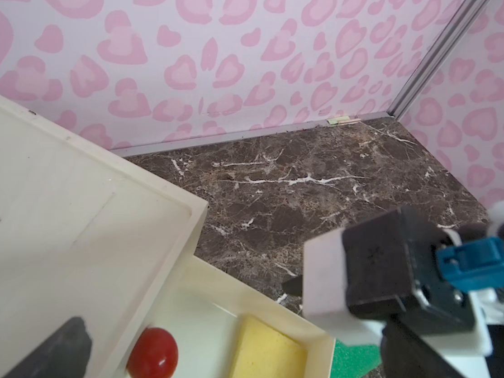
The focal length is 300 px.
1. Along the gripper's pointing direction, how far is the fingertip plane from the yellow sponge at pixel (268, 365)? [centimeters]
~11.2 cm
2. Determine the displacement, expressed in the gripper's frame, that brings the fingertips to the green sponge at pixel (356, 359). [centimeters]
15.0 cm to the right, 28.1 cm down and 16.6 cm forward
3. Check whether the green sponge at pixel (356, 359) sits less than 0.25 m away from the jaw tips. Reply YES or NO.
NO
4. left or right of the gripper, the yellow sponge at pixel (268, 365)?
right
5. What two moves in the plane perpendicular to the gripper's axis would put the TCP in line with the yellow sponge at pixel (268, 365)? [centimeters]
3.3 cm to the right and 20.1 cm down
